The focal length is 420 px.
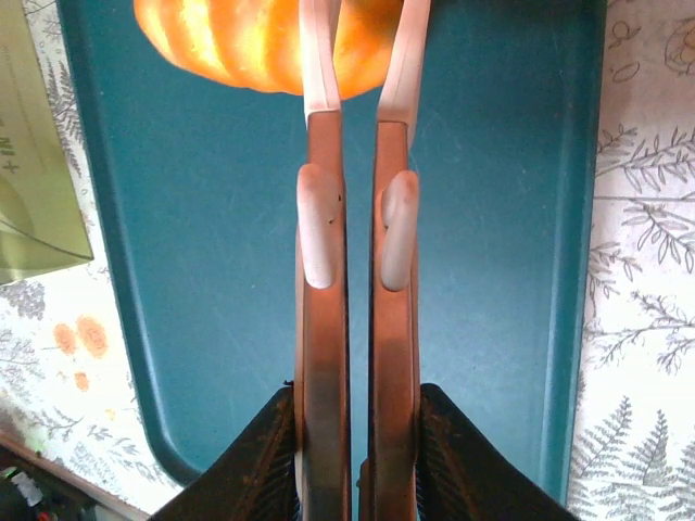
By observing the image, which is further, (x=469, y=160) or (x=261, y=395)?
(x=261, y=395)

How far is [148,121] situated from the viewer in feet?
0.78

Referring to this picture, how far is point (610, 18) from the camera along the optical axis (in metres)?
0.14

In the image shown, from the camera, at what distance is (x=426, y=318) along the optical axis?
0.633 feet

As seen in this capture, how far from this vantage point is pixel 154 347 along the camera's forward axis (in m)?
0.29

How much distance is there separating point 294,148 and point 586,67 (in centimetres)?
12.3

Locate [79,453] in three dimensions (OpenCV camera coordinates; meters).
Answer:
(-0.248, 0.174, 0.385)

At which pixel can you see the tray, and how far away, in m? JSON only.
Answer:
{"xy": [197, 272], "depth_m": 0.250}

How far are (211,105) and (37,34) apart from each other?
15.5 centimetres

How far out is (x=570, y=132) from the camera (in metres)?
0.15

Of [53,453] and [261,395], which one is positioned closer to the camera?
[261,395]

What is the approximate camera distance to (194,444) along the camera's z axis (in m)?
0.30

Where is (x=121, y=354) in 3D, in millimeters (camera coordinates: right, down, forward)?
(-172, 68, 317)

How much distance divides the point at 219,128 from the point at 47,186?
0.478ft

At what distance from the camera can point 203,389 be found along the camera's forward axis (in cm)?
27.6

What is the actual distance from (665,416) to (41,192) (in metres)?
0.36

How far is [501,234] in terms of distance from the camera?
0.17 meters

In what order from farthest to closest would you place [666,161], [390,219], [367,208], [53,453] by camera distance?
[53,453] > [367,208] > [666,161] > [390,219]
